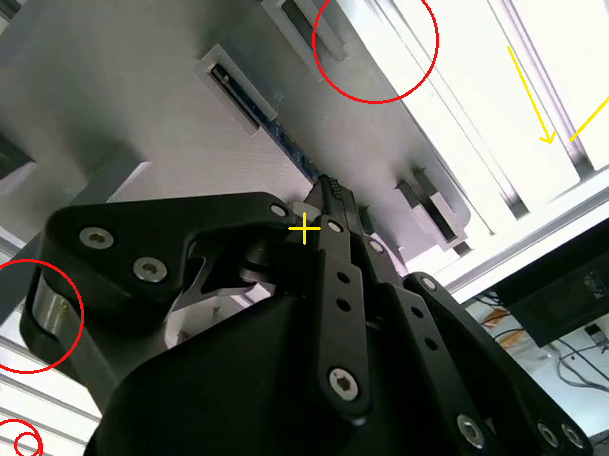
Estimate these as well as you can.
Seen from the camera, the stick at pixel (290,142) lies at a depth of 17.4 centimeters.
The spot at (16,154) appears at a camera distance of 18.0 centimeters.
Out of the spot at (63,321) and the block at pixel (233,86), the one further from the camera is the block at pixel (233,86).
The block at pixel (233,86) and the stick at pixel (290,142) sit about 3.8 centimeters from each other.
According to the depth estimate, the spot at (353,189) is 20.2 centimeters from the camera.
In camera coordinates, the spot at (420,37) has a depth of 16.7 centimeters.
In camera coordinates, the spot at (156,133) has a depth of 18.1 centimeters.
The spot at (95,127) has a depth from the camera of 17.9 centimeters.
